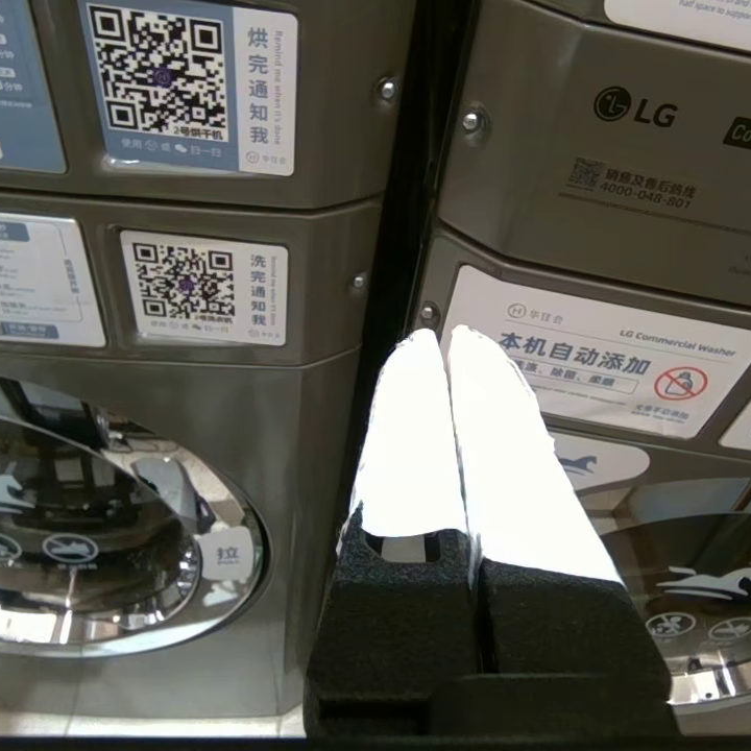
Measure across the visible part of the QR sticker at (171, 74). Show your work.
True size: about 6.2 cm
Edges: (97, 66), (227, 81)
Apparent size = sqrt((227 - 97)^2 + (81 - 66)^2) = 131 px
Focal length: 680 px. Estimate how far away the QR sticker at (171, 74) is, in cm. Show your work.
Distance from the camera = focal length * true size / apparent size = 680 * 6.2 / 131 = 32.2 cm
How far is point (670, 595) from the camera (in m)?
0.715
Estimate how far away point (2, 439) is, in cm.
57.9
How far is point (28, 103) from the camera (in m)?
0.339
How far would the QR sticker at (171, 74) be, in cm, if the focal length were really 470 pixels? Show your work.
Distance from the camera = focal length * true size / apparent size = 470 * 6.2 / 131 = 22.2 cm
